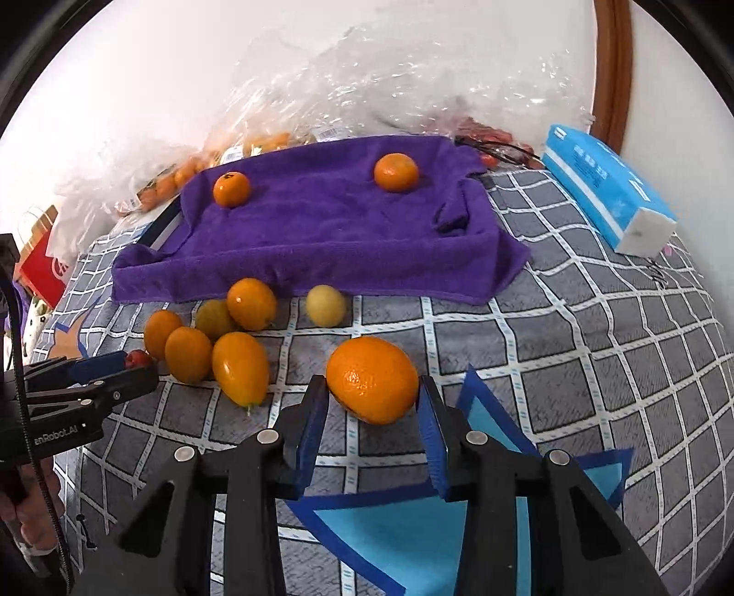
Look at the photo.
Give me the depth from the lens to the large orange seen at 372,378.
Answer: 10.1 centimetres.
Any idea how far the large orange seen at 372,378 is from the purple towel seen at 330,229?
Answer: 15.5 centimetres.
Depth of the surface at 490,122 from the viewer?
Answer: 31.4 centimetres.
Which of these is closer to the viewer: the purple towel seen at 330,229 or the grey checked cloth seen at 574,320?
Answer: The grey checked cloth.
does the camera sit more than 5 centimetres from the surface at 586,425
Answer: Yes.
